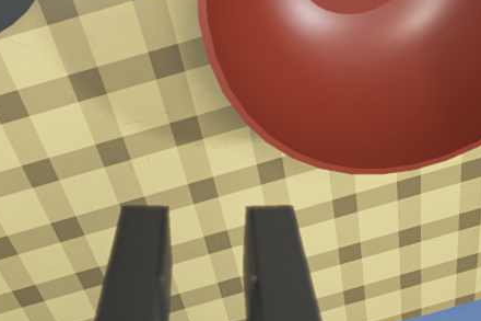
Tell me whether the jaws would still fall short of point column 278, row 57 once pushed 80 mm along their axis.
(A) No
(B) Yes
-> (B) Yes
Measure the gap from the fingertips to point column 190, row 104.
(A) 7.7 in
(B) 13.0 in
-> (A) 7.7 in
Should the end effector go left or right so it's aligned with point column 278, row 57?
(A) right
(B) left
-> (A) right
